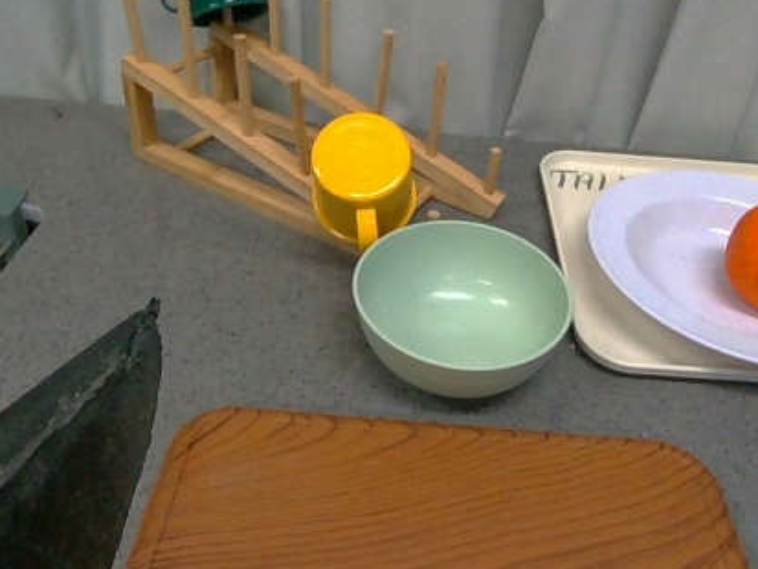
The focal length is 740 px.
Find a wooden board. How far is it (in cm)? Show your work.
Pixel: (292, 524)
Opposite edges: (144, 522), (731, 522)
Size in pixels = 731 - 144 = 587 px
Physical size ≈ 30.7 cm
Depth = focal length * physical size / size in pixels = 740 * 30.7 / 587 = 38.7 cm
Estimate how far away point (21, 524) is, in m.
0.068
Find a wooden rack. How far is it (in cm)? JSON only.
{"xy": [222, 65], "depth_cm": 67.8}
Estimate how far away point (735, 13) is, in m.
0.649
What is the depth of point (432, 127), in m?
0.636
